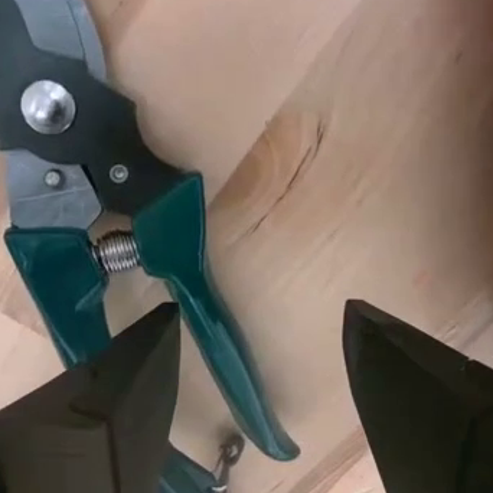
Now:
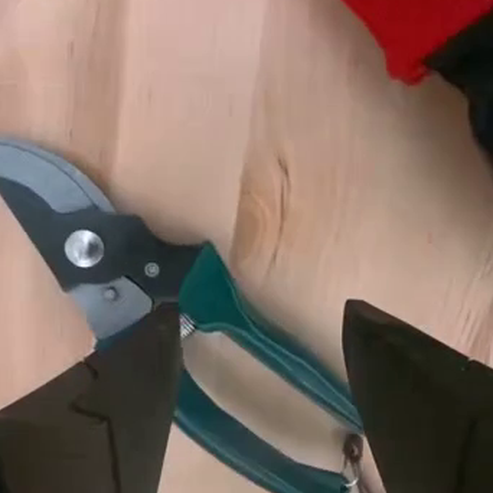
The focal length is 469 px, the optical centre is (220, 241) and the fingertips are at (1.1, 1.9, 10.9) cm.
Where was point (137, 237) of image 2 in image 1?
[119, 128]
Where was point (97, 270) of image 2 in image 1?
[51, 142]
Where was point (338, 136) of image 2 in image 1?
[393, 129]
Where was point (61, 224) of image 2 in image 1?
[31, 61]
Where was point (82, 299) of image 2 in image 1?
[15, 166]
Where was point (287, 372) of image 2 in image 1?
[212, 355]
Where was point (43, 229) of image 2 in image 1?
[4, 56]
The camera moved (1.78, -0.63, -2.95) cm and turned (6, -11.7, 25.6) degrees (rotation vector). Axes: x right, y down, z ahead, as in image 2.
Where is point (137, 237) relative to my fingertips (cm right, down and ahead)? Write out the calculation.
Match in image 1: (119, 128)
Lens distortion: small
Without the rotation = (119, 128) rotated by (-6, 11.7, -25.6) degrees = (188, 211)
Disparity in x = 188 - 137 = 51 px
Pixels from centre = 188 - 220 = -32 px
Depth = (focal length * move right - pixels from centre * move ahead) / disparity = (469 * 1.78 - (-32) * (-2.95)) / 51 = (834.82 - 94.4) / 51 = 740.42 / 51 = 14.5 cm
Right of the camera = (x - centre x) * depth / focal length = (137 - 220) * 14.5 / 469 = -2.6 cm
Down from the camera = (y - centre y) * depth / focal length = (237 - 241) * 14.5 / 469 = -0.1 cm
Offset = (right, down, depth) - fingertips = (-2.6, -0.1, 14.5) - (1.1, 1.9, 10.9) = (-3.7, -2.0, 3.6) cm
Would the fingertips close on that exact spot? no
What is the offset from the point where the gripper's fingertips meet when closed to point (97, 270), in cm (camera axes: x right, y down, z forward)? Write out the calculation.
Match in image 1: (51, 142)
Lens distortion: small
Without the rotation = (51, 142) rotated by (-6, 11.7, -25.6) degrees = (138, 252)
Disparity in x = 138 - 97 = 41 px
Pixels from centre = 138 - 220 = -82 px
Depth = (focal length * move right - pixels from centre * move ahead) / disparity = (469 * 1.78 - (-82) * (-2.95)) / 41 = (834.82 - 241.9) / 41 = 592.92 / 41 = 14.5 cm
Right of the camera = (x - centre x) * depth / focal length = (97 - 220) * 14.5 / 469 = -3.8 cm
Down from the camera = (y - centre y) * depth / focal length = (270 - 241) * 14.5 / 469 = 0.9 cm
Offset = (right, down, depth) - fingertips = (-3.8, 0.9, 14.5) - (1.1, 1.9, 10.9) = (-4.9, -1.0, 3.6) cm
Would the fingertips close on that exact spot? no
